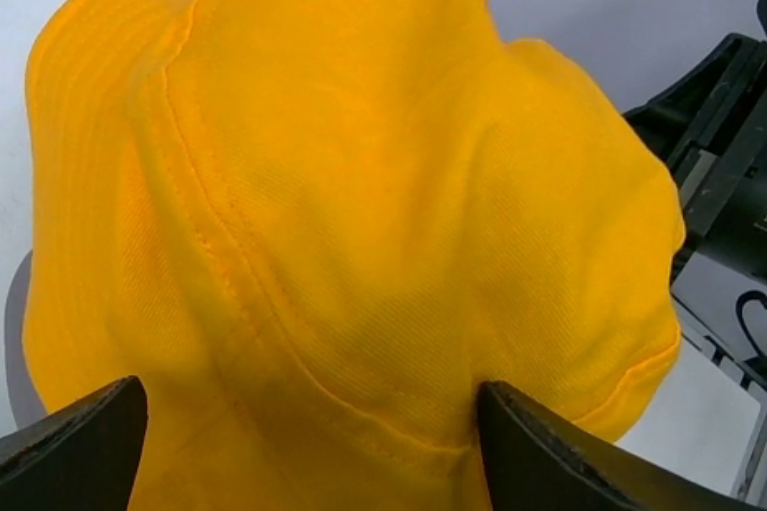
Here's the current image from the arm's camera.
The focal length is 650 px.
Q: What's the spacing between the jaw tips and the yellow-orange cloth hat seen at (329,209)?
a: 3.7 inches
b: 1.2 inches
c: 2.6 inches
d: 1.8 inches
A: d: 1.8 inches
